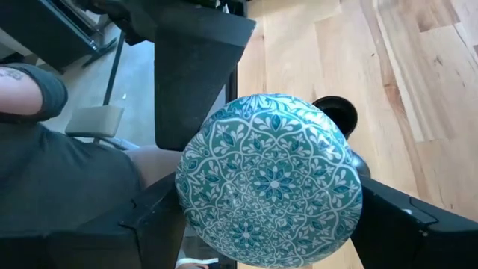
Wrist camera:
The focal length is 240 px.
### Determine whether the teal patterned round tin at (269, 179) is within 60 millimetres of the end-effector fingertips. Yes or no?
Yes

